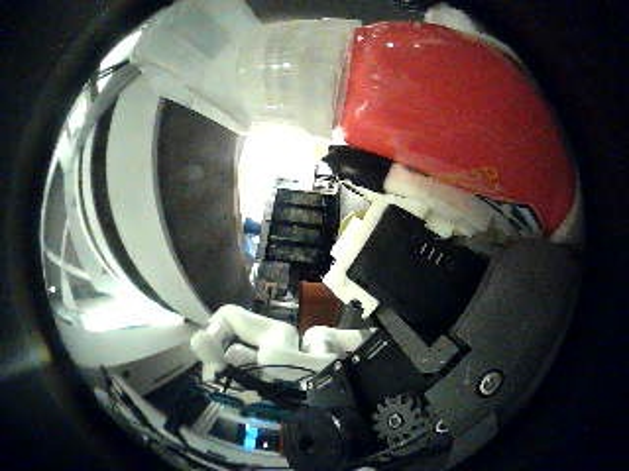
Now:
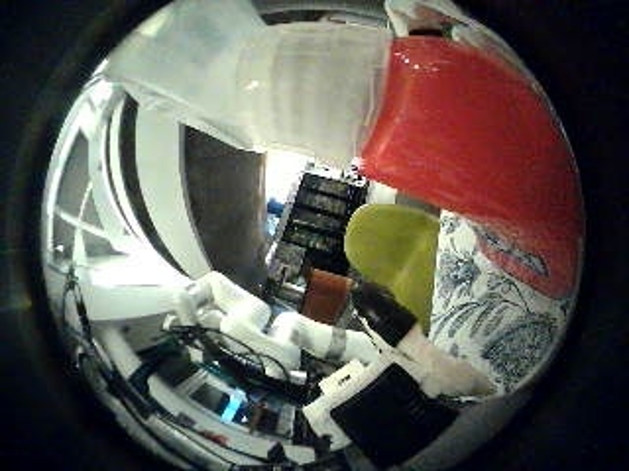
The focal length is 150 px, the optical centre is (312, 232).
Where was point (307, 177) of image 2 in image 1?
[280, 192]
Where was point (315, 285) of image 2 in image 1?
[307, 297]
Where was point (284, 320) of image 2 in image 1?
[313, 337]
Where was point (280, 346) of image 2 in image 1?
[325, 360]
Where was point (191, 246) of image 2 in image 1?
[175, 278]
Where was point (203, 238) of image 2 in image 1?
[186, 268]
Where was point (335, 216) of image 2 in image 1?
[312, 227]
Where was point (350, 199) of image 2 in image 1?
[325, 208]
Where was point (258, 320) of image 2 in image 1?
[294, 344]
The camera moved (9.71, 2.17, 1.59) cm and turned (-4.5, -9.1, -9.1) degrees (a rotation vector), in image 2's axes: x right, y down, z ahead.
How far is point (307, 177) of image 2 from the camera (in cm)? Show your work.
Same point in image 1: (280, 192)
Lens distortion: small
Without the rotation = (280, 192) rotated by (4.5, 9.1, 9.1) degrees = (311, 177)
Parallax in x = 311 - 307 = 4 px, too small to triangulate
Estimated depth ≈ 387.6 cm
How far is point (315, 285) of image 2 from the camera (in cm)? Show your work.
Same point in image 1: (307, 297)
Lens distortion: small
Without the rotation = (307, 297) rotated by (4.5, 9.1, 9.1) degrees = (322, 284)
Parallax in x = 322 - 315 = 7 px, too small to triangulate
Estimated depth ≈ 267.5 cm
